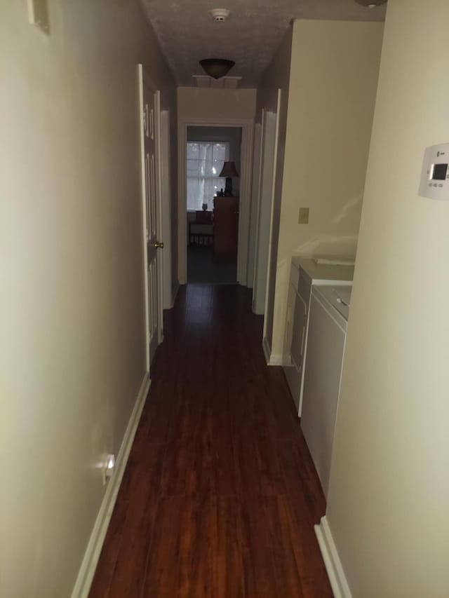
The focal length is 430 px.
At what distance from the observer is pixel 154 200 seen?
130 inches

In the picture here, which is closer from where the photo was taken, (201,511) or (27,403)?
(27,403)

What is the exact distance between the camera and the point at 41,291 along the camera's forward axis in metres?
1.11

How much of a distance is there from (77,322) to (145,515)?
102 centimetres

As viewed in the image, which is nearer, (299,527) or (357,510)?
(357,510)

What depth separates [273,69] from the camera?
11.7 ft

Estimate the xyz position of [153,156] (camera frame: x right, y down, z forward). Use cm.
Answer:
(-53, -106, 321)

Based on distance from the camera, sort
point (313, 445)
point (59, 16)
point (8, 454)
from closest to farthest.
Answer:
point (8, 454), point (59, 16), point (313, 445)

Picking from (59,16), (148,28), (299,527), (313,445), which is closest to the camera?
(59,16)

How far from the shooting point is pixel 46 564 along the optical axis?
1.20 m

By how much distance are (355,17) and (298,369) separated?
2.17 m

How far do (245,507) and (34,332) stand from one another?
4.61 feet

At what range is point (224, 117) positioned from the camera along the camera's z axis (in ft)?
16.6

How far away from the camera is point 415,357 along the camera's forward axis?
3.47 feet

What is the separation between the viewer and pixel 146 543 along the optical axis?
1.78 meters

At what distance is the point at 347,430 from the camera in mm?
1594

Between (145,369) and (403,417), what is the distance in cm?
214

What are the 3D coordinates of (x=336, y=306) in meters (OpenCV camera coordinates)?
(0.53, 0.04, 2.03)

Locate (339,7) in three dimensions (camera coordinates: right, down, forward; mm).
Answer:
(646, -1645, 2430)

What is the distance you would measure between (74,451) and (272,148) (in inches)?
127

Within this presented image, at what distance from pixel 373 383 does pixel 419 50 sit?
94 cm

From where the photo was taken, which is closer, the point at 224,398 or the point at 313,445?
the point at 313,445

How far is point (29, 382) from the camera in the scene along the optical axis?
1.04 meters
